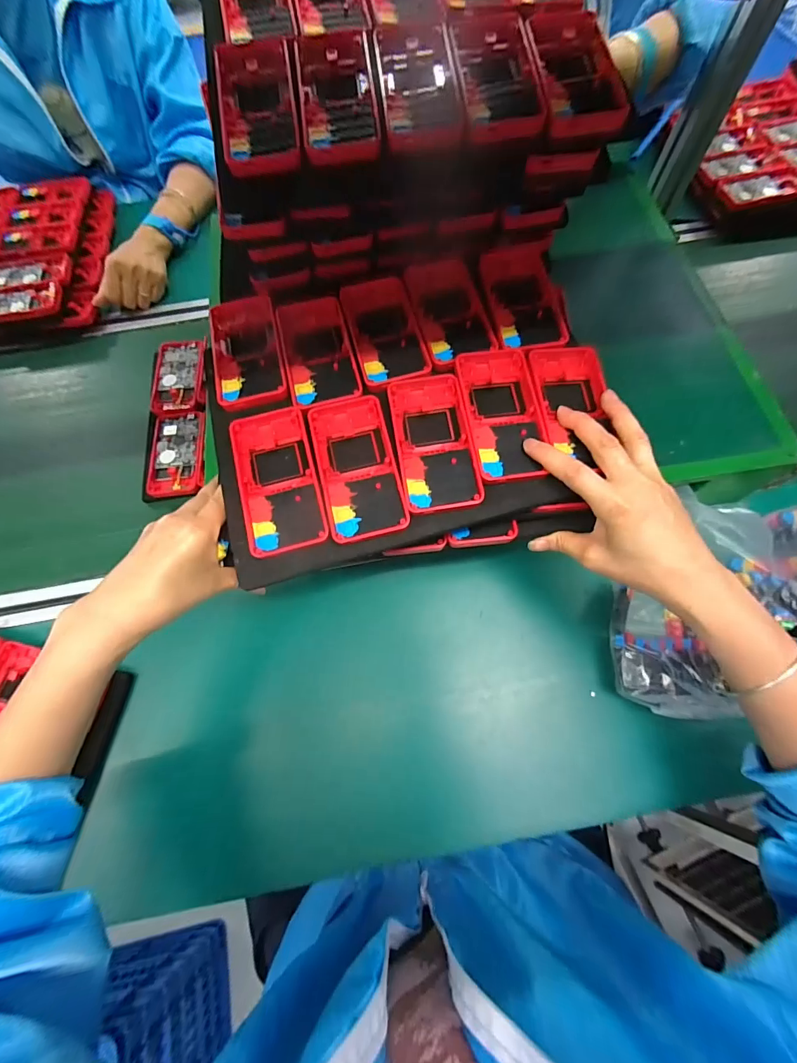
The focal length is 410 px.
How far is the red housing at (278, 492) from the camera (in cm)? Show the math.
Opposite edges: (261, 414), (290, 551)
Actual size ≈ 11.6 cm
Size in the image = sqrt((290 - 261)^2 + (551 - 414)^2) = 140 px
Distance from the camera = focal length * actual size / size in the image = 410 * 11.6 / 140 = 34.0 cm
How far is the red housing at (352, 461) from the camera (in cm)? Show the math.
Opposite edges: (340, 399), (373, 538)
Actual size ≈ 11.7 cm
Size in the image = sqrt((373 - 340)^2 + (538 - 399)^2) = 143 px
Distance from the camera = focal length * actual size / size in the image = 410 * 11.7 / 143 = 33.5 cm
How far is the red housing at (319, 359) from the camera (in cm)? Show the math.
Opposite edges: (303, 301), (328, 401)
Actual size ≈ 9.5 cm
Size in the image = sqrt((328 - 303)^2 + (401 - 301)^2) = 103 px
Distance from the camera = focal length * actual size / size in the image = 410 * 9.5 / 103 = 37.8 cm
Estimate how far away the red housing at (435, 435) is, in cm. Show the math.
Opposite edges: (419, 378), (448, 511)
Actual size ≈ 11.4 cm
Size in the image = sqrt((448 - 419)^2 + (511 - 378)^2) = 136 px
Distance from the camera = focal length * actual size / size in the image = 410 * 11.4 / 136 = 34.4 cm
